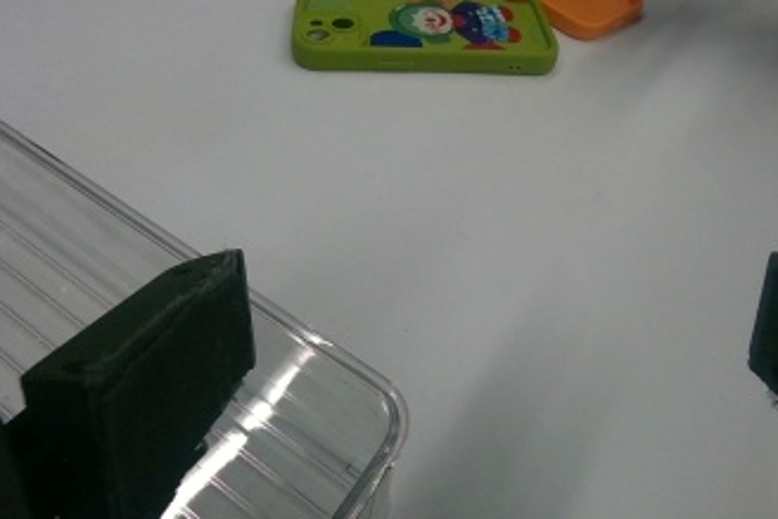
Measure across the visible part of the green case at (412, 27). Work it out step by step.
Physical span ≈ 14.9 cm
Edges: (292, 25), (551, 31)
Span in pixels = √((551 − 292)² + (31 − 25)²) = 259 px
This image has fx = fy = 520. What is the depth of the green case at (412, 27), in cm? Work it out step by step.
Depth = focal length × physical span / span in pixels = 520 × 14.9 / 259 = 29.9 cm
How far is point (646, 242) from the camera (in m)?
0.231
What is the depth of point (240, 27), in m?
0.294
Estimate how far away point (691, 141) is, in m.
0.280
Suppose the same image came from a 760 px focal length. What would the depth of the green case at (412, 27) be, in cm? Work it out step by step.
Depth = focal length × physical span / span in pixels = 760 × 14.9 / 259 = 43.7 cm
